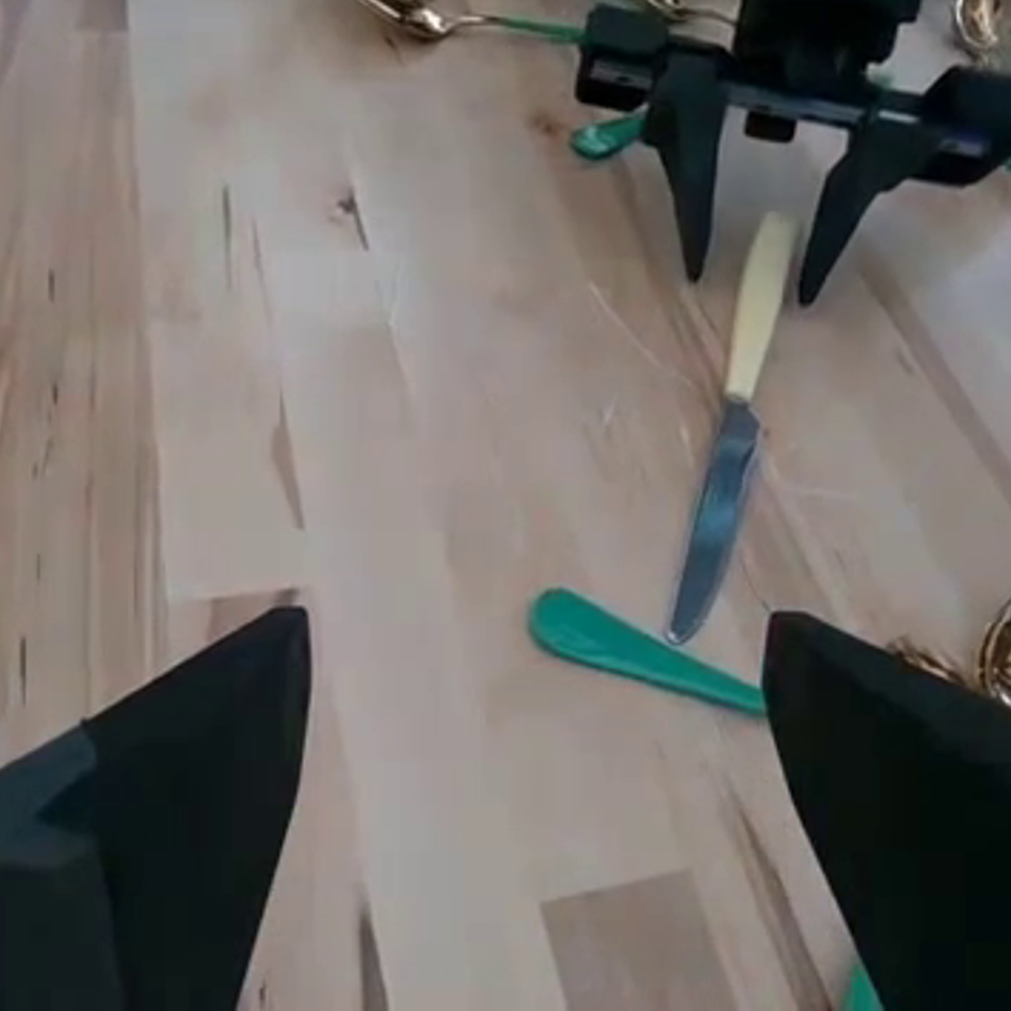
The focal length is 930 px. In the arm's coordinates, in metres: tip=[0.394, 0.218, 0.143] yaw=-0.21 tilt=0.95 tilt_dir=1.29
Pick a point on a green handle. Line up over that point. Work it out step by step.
Green handle: at (646, 649)
Spot straight below the gripper: (436, 899)
Offset right in the image ≈ 0.065 m
Offset up in the image ≈ 0.075 m
Image right, in the arm's axes = (cos(yaw), sin(yaw)) = (cos(-0.21), sin(-0.21)) = (0.978, -0.208)
Image up, in the arm's axes = (-sin(yaw), cos(yaw)) = (0.208, 0.978)
Move = offset right × image right + offset up × image up = 0.065 × (0.978, -0.208) + 0.075 × (0.208, 0.978) = (0.079, 0.060) m
Target = tip + move = (0.394, 0.218) + (0.079, 0.060) = (0.473, 0.278) m
Length of the move = √(0.079² + 0.060²) = 0.099 m
Lined up before the move (within 0.02 m)? 0.099 ≥ 0.02, so no
